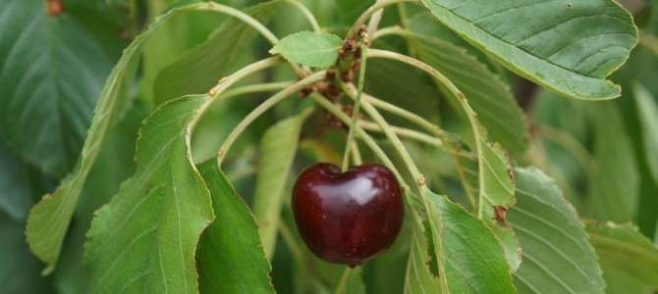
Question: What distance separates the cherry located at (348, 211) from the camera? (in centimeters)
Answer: 27.0 cm

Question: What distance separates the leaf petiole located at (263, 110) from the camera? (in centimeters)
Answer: 29.4 cm

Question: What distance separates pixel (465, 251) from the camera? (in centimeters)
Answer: 27.1 cm

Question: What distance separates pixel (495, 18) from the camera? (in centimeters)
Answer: 27.0 cm

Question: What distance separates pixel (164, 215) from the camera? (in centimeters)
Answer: 26.9 cm

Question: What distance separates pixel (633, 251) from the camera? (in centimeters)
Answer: 33.2 cm

